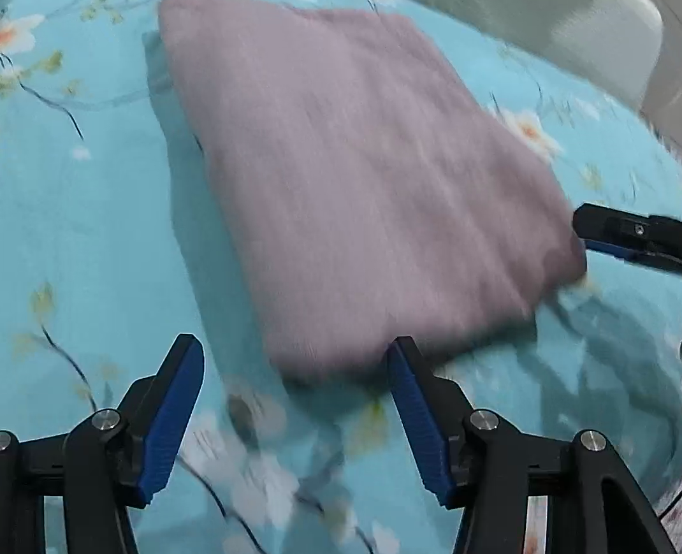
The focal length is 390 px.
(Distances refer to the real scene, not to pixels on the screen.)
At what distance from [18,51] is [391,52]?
317 mm

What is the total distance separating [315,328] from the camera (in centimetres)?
14.2

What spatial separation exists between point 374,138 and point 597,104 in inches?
24.37

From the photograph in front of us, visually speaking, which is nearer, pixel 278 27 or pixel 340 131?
pixel 340 131

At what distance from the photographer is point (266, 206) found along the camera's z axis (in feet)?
0.527

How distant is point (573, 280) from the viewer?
0.733 feet

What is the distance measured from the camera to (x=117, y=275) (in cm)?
14.9

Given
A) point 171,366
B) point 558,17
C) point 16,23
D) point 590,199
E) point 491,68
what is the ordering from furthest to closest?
point 558,17 → point 491,68 → point 590,199 → point 16,23 → point 171,366

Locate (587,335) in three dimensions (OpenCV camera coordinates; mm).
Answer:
(180, 46, 242)

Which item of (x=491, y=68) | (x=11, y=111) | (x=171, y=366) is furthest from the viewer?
(x=491, y=68)

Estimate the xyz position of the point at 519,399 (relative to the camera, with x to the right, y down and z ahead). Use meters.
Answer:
(0.096, 0.067, 0.188)

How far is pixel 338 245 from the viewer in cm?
16.2

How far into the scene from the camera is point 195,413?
131mm

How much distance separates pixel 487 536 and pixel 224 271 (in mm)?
150

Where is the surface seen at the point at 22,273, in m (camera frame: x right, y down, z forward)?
(-0.137, 0.002, 0.129)

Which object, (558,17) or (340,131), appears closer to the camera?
(340,131)

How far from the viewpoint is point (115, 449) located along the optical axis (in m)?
0.066

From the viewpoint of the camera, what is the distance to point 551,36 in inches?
21.81

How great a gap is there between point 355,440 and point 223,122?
0.160 meters

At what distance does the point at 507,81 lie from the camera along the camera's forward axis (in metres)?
0.454

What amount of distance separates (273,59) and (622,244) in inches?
9.22

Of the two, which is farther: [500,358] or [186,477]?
[500,358]

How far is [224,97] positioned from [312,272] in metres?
0.111
